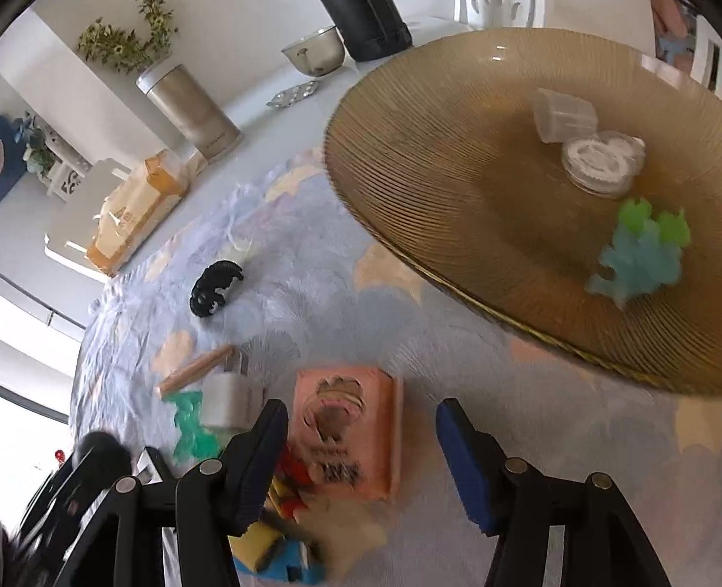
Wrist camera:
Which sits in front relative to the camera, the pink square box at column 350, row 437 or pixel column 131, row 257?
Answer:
The pink square box at column 350, row 437 is closer to the camera.
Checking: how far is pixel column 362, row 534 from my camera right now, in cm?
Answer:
Around 10.4 centimetres.
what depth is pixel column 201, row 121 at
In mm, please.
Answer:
355 millimetres or so.
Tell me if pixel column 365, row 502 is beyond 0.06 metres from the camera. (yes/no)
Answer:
yes
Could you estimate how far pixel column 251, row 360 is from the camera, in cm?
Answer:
Close to 17.7 centimetres.
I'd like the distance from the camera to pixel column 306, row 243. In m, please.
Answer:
Looks like 0.209 metres.
